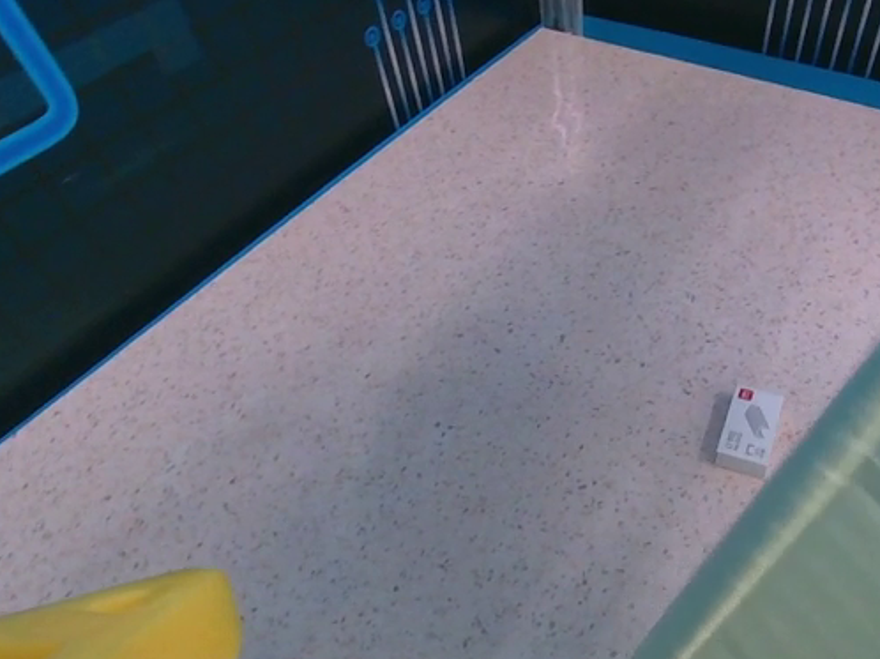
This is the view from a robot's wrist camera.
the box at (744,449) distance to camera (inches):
16
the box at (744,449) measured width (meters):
0.03
